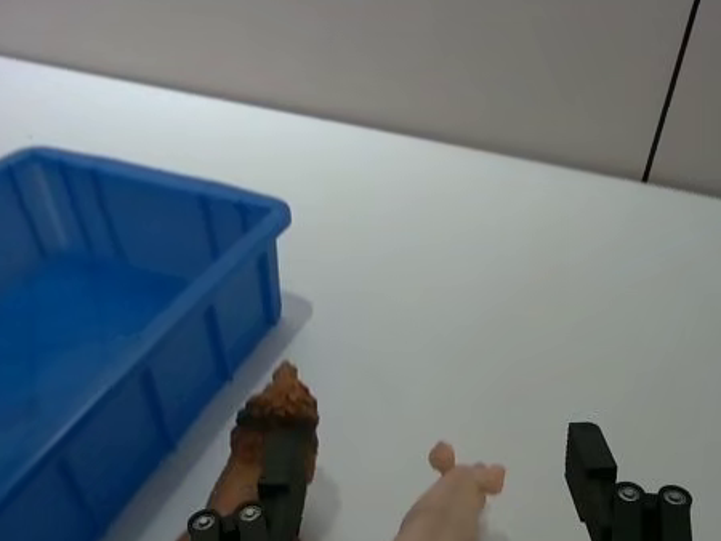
Seen from the camera, the lion at (287, 412) lies at a depth of 23 cm.
The camera's distance to point (162, 95) comes out to 64 cm.
Checking point (468, 208) against the pig at (436, 527), the one with less depth is the pig at (436, 527).
Judging by eye, point (694, 196) is 48 cm from the camera.
Checking point (386, 444) against point (151, 0), the one with less depth is point (386, 444).
Point (133, 535) lies at roughly 27 cm from the camera.
The depth of point (616, 322) is 37 cm.
